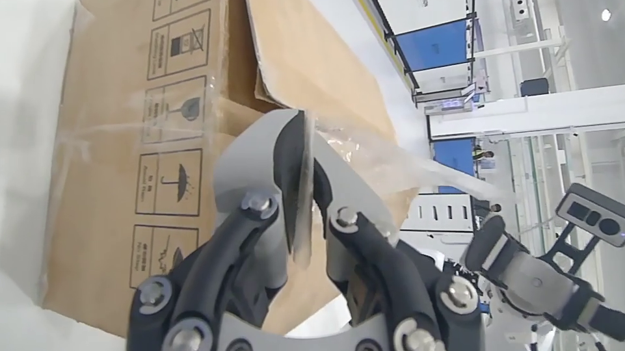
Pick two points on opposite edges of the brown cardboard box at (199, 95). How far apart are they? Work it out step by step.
Real span ≈ 25.0 cm
Endpoints: (50, 203), (317, 11)
Apparent span = √((317 - 50)² + (203 - 11)²) = 329 px
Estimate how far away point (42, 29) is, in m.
0.223
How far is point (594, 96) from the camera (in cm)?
490.9
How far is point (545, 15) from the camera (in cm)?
534.6
